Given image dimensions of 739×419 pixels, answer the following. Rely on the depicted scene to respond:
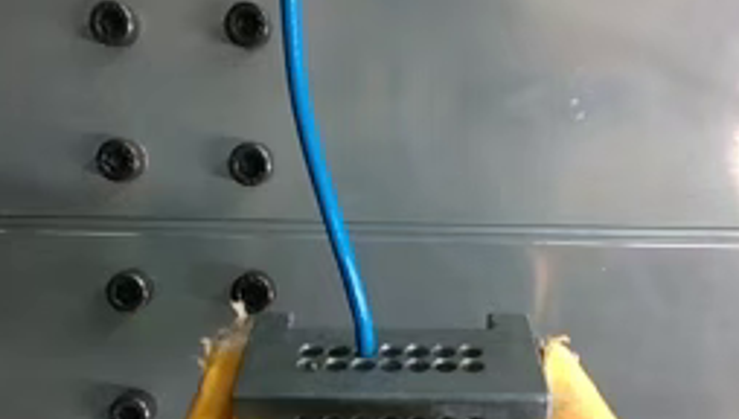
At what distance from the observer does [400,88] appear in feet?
0.642

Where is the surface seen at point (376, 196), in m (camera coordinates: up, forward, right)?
(0.003, 0.199, 0.002)

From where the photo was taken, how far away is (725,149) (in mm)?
190

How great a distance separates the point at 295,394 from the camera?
0.379 feet

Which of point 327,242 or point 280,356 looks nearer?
point 280,356

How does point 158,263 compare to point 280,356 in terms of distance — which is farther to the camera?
point 158,263

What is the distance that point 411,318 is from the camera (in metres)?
0.201

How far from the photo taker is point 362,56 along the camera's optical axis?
0.196 m

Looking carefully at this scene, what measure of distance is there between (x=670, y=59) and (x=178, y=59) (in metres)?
0.108

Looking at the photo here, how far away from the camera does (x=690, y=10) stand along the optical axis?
0.614 ft

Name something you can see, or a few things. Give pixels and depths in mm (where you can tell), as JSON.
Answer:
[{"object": "blue cable", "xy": [309, 126]}, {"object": "table", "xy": [571, 82], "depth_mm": 192}, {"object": "grey connector", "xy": [391, 385], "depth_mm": 117}]

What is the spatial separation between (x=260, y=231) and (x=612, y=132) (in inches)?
3.23

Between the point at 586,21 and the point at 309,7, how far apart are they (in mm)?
60

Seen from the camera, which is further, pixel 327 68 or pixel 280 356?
pixel 327 68

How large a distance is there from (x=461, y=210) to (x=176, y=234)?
6.7 cm

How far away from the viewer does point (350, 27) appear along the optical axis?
7.69 inches

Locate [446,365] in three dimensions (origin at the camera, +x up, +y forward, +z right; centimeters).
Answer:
(-2.2, 12.3, 1.1)

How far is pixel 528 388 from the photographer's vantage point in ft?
0.379
